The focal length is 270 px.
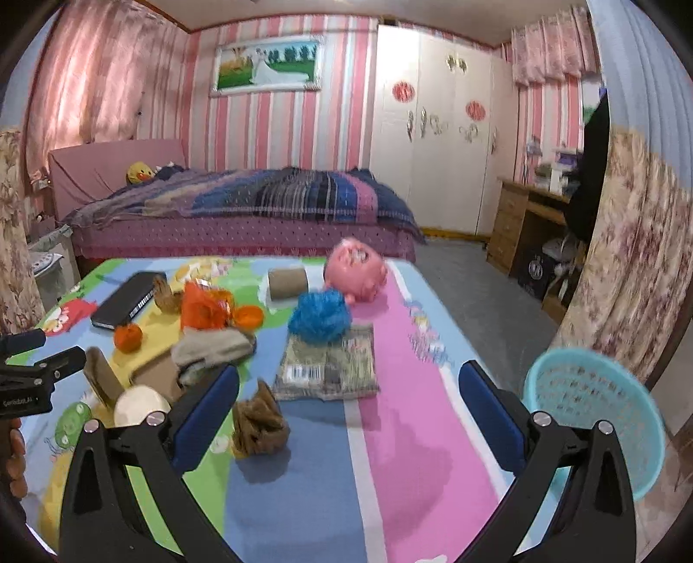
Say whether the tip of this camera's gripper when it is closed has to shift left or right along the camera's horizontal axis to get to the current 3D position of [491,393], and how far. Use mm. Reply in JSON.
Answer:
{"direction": "right", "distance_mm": 50}

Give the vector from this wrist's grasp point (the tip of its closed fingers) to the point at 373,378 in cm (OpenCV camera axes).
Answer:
(2.3, 4.9, 10.3)

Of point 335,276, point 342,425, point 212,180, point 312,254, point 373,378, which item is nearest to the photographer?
point 342,425

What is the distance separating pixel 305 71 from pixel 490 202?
8.158 ft

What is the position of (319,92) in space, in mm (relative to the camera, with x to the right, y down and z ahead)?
(-306, -2133, 2401)

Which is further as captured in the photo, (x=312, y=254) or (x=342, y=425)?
(x=312, y=254)

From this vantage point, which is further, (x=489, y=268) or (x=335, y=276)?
(x=489, y=268)

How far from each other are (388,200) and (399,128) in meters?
1.473

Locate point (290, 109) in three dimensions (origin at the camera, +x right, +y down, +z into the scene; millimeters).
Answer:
(-632, -1955, 2474)

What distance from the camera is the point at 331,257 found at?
14.73 inches

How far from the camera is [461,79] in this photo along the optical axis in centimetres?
186.4

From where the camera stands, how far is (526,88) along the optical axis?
5.724 ft

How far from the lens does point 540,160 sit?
5.684ft

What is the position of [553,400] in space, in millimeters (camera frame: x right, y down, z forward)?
(317, 179, 289)

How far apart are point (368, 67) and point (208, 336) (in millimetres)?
3234

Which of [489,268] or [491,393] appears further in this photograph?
[489,268]

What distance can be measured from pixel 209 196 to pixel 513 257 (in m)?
2.033

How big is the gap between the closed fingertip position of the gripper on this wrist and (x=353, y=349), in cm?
14.2

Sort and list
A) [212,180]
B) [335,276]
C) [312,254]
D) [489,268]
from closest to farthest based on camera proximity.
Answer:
[335,276] → [312,254] → [212,180] → [489,268]

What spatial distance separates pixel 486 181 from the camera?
7.637ft

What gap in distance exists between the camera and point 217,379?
86mm

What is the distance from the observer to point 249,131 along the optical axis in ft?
8.364

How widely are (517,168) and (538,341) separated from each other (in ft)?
6.815

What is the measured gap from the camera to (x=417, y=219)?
2.512 m

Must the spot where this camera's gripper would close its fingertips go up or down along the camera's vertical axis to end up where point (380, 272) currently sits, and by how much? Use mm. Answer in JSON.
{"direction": "up", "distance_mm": 54}

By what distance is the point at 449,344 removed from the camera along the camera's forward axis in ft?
1.014

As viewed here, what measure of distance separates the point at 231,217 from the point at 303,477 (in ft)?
3.632
